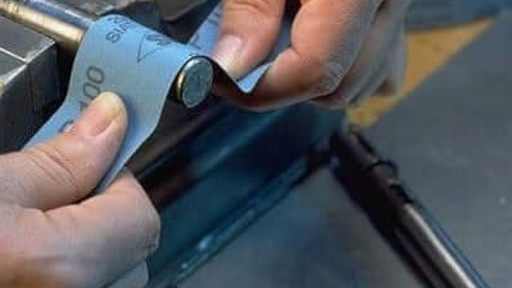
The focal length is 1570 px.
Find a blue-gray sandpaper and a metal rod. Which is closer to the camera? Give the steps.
Blue-gray sandpaper: pixel (139, 75), depth ≈ 65.2 cm
Metal rod: pixel (441, 263), depth ≈ 74.1 cm
Comparison: 65.2 < 74.1
Closer: blue-gray sandpaper
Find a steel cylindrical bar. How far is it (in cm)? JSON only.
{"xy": [74, 29], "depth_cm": 67.1}
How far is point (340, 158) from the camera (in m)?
0.818
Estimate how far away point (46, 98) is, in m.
0.673
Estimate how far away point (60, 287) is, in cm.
60.7
